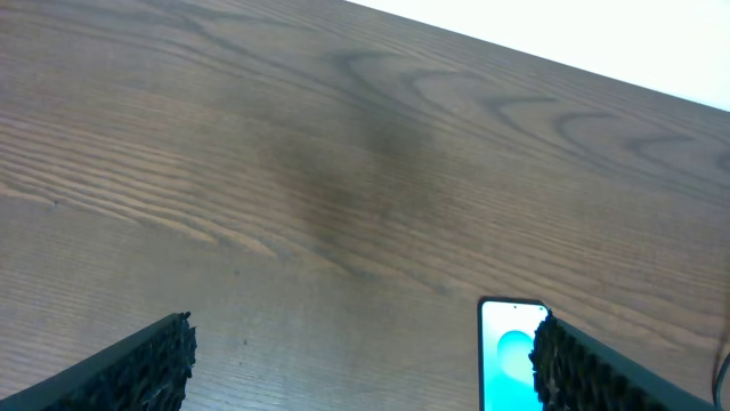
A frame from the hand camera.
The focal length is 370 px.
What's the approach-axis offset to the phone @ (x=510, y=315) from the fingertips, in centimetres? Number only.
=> 21.8
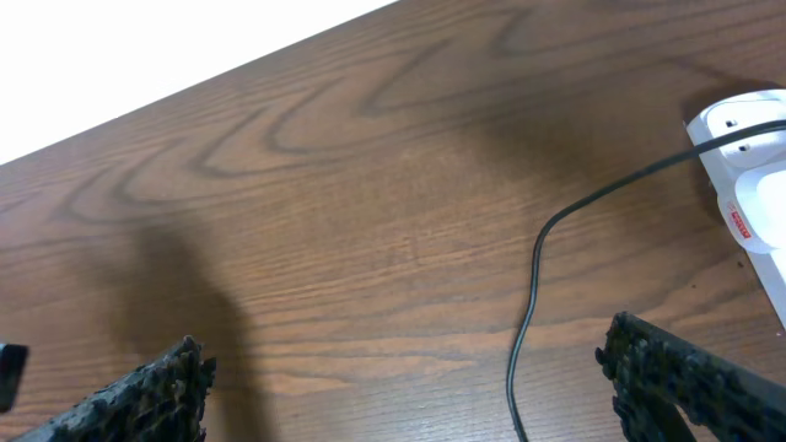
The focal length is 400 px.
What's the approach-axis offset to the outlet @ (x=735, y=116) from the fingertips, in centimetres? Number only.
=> 20.2
